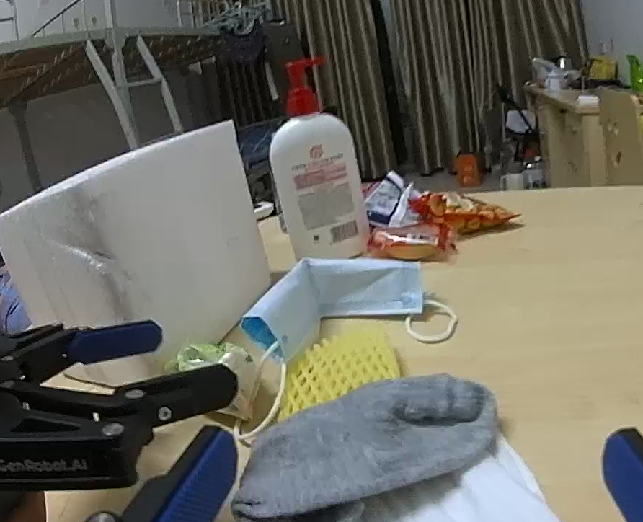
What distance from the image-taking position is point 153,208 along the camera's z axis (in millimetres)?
300

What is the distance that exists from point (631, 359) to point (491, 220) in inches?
9.21

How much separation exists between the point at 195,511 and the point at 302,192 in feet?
1.116

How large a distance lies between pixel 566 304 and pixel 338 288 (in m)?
0.166

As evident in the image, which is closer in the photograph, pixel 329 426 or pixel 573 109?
pixel 329 426

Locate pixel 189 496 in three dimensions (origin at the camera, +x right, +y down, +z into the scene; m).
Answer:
(-0.031, 0.049, 0.084)

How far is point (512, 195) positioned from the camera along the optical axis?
0.511 meters

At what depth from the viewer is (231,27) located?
8.740ft

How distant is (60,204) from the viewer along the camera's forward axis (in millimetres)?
249

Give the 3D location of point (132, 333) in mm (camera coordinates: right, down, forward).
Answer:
(-104, 36, 223)

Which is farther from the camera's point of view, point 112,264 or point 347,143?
point 347,143

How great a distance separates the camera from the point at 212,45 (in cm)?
295.2

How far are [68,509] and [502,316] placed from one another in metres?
0.316

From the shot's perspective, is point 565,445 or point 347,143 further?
point 347,143

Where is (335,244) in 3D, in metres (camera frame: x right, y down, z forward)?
(0.013, -0.015, 0.426)

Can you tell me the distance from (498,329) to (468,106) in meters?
3.429

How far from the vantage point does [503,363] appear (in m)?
0.238

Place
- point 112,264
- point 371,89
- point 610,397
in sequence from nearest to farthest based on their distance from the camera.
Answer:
point 610,397 < point 112,264 < point 371,89

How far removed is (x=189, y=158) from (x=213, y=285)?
103 mm

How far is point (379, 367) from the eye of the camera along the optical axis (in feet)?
0.757

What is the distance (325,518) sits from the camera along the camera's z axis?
5.85 inches

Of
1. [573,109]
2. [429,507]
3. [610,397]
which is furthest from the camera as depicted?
[573,109]

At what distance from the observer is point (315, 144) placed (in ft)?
1.279
